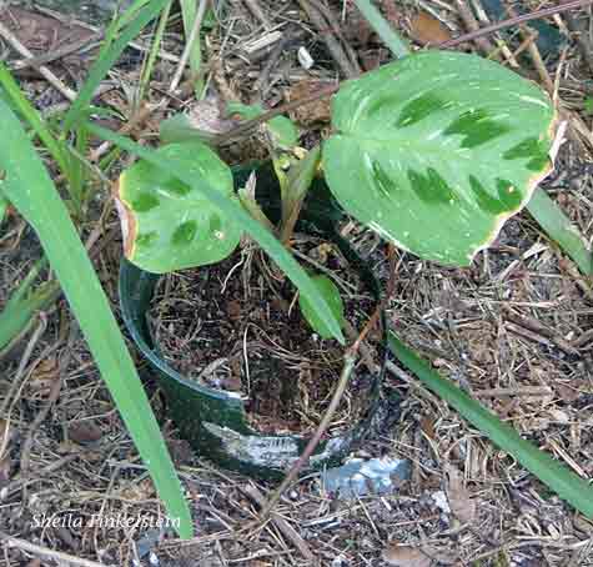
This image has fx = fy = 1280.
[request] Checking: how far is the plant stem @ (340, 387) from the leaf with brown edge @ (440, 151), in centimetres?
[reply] Just about 14 cm.
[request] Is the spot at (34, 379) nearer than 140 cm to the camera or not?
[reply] yes
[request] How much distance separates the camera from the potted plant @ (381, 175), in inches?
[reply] The potted plant @ (381, 175) sits about 24 in away.
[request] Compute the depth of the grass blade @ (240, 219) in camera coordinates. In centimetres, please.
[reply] It's roughly 57 cm from the lens.
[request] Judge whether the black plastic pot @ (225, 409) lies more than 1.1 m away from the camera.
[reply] no
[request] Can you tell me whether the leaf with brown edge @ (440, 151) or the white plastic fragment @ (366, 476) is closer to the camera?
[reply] That's the leaf with brown edge.
